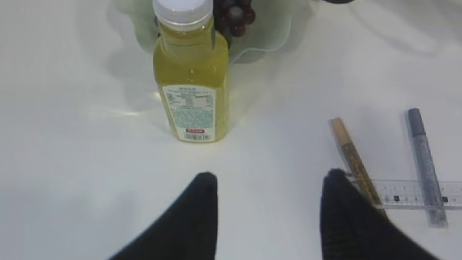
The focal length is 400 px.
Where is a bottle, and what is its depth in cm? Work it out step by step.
Location: (192, 52)
Endpoints: (153, 56), (228, 55)
Apparent span = √((228 - 153)² + (56 - 55)²) = 75 px
Real span ≈ 5.9 cm
Depth = focal length × real span / apparent span = 400 × 5.9 / 75 = 31.5 cm
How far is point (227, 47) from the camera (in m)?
0.34
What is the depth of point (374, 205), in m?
0.41
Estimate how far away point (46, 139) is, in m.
0.42
